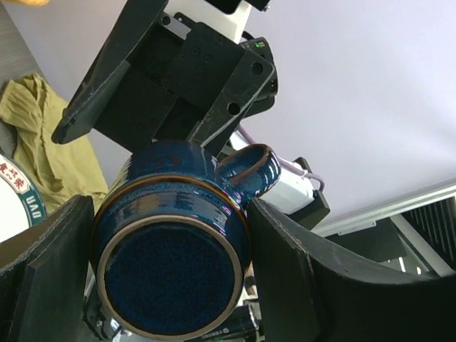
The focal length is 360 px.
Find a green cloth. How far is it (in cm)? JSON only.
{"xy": [64, 171], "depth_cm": 67.8}
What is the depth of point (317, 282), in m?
0.076
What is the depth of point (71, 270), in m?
0.111
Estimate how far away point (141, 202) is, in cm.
12.0
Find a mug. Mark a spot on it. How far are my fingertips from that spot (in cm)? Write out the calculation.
Where the fingertips would meet: at (171, 202), depth ~ 14.9 cm
Mug: at (171, 245), depth ~ 11.5 cm
Ahead = object depth - fingertip depth = 11.5 - 14.9 = -3.4 cm
Right of the fingertips ~ 0.1 cm
Down from the fingertips ~ 1.0 cm
Distance = sqrt(ahead**2 + right**2 + down**2) = sqrt((-3.4)**2 + 0.1**2 + 1.0**2) = 3.5 cm
